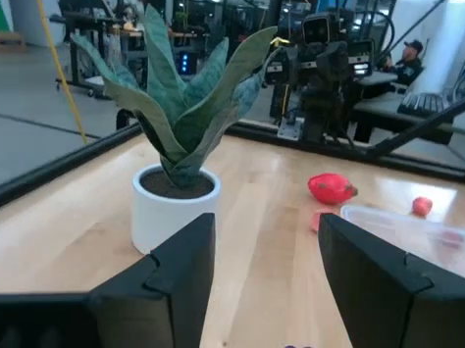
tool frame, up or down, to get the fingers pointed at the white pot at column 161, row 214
Move the gripper down.
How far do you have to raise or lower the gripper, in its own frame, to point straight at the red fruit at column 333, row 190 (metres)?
It's 0.134 m down.
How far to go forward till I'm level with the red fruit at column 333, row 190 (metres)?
0.355 m more.
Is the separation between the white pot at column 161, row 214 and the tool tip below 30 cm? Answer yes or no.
Yes.
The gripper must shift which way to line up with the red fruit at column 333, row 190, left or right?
right
